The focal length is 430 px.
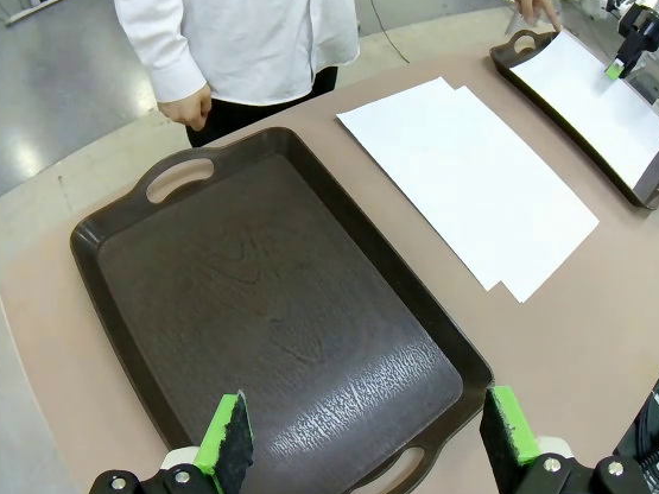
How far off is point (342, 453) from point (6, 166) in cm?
190.5

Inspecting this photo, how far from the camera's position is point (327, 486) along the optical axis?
34.6 cm

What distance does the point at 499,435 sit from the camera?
11.2cm

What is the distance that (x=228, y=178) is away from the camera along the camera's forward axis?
487 mm

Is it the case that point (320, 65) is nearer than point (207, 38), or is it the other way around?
point (207, 38)

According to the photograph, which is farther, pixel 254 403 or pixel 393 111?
pixel 393 111

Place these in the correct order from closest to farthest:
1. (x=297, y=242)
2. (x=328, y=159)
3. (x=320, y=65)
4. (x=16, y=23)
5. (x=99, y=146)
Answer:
(x=297, y=242), (x=328, y=159), (x=320, y=65), (x=99, y=146), (x=16, y=23)

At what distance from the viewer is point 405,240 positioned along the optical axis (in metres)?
0.482

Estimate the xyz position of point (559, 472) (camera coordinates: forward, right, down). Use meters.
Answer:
(0.080, 0.054, 0.052)

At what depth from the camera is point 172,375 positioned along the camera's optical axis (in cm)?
37.8

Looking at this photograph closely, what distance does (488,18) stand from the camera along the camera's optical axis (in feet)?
7.982

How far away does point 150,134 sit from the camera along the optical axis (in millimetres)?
1646

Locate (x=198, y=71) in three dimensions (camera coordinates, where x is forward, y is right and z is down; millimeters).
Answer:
(617, -205, -276)

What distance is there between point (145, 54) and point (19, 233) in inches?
49.17

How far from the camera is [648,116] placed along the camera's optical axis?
687 mm

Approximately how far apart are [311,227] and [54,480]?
1249 mm

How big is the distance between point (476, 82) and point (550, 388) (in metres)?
0.486

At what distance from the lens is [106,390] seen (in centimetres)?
36.8

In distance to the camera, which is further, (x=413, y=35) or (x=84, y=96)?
(x=413, y=35)

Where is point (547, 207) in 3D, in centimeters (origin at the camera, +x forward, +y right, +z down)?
(53.8, 30.0, -5.7)

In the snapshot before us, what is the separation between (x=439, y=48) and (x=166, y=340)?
7.401 ft

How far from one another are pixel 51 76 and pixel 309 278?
7.021 feet

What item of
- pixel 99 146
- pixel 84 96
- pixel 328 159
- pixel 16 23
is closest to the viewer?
pixel 328 159
